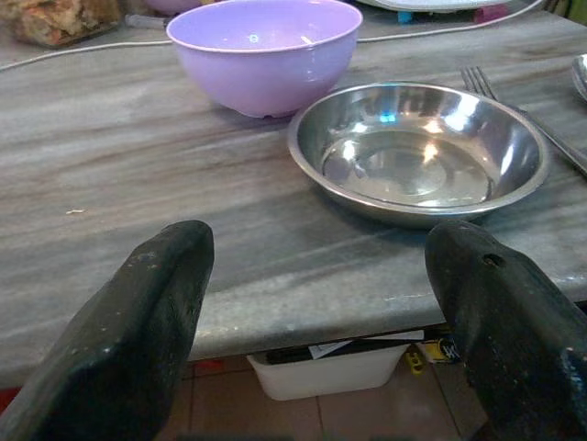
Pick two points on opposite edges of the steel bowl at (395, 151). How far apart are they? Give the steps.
Real size ≈ 13.5 cm
Edge pixels: (287, 136), (548, 173)
Size in the image = √((548 - 287)² + (173 - 136)²) = 264 px
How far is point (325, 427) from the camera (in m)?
0.79
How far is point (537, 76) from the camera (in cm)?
32.9
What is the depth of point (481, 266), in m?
0.07
